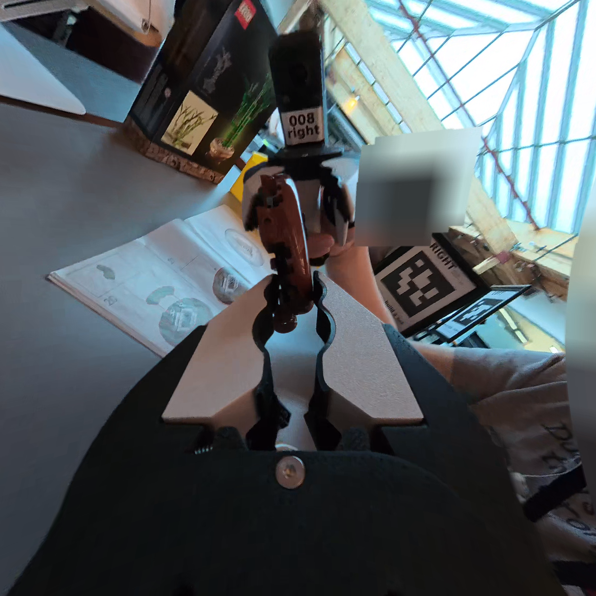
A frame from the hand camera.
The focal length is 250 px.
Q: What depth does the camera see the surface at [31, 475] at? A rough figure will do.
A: About 12 cm from the camera.
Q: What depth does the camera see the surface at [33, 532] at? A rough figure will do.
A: About 11 cm from the camera.
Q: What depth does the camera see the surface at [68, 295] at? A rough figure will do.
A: About 18 cm from the camera.
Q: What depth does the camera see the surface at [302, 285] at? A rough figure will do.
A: About 12 cm from the camera.
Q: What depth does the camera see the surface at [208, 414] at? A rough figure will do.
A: About 6 cm from the camera.
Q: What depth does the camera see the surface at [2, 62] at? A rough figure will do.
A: About 28 cm from the camera.
